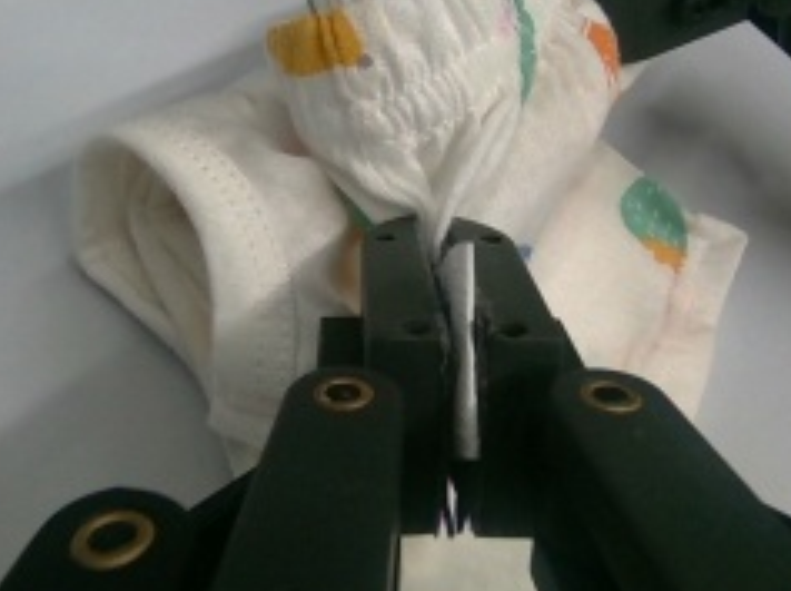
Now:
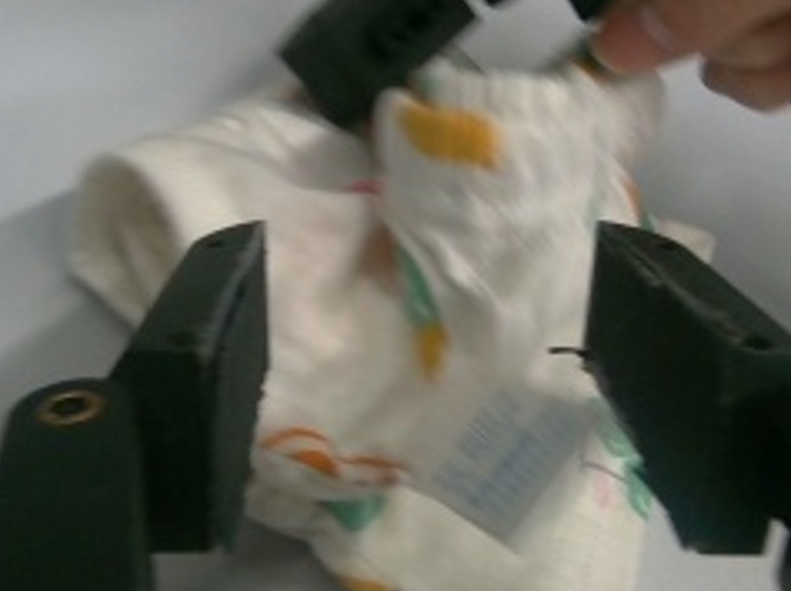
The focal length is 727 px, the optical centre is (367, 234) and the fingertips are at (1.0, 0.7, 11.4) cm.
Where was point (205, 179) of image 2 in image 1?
[213, 155]
